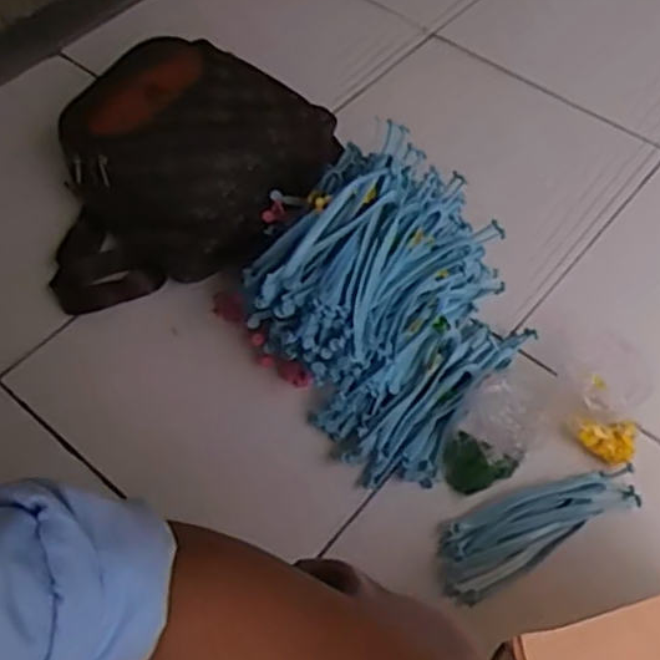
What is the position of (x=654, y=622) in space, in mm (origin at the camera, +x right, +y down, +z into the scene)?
(196, 176, 478)

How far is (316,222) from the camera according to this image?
2.512ft

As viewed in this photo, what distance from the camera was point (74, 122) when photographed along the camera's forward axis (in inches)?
33.63

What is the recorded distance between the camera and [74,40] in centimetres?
110.4

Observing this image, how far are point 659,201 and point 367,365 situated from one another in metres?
0.477

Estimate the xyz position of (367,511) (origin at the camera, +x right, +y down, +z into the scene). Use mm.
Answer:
(38, 177, 786)

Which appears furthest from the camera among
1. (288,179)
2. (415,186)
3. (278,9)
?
(278,9)

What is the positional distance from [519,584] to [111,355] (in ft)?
1.564

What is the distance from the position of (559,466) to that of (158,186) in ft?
1.629

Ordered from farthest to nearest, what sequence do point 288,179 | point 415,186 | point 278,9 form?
point 278,9 → point 288,179 → point 415,186

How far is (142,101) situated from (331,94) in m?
0.301

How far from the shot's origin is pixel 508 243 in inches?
37.30

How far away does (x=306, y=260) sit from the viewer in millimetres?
768

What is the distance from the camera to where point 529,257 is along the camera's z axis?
3.088ft

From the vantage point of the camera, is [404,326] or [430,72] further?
[430,72]

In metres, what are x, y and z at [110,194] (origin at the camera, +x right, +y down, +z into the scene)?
(-0.235, -0.145, 0.866)

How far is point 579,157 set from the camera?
1.023 metres

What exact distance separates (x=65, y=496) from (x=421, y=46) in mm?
959

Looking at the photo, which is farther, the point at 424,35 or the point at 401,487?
the point at 424,35

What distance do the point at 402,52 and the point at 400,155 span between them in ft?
1.287

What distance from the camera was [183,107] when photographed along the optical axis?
33.31 inches

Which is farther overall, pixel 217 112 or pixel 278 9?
pixel 278 9

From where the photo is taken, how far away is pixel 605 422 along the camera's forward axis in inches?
30.86
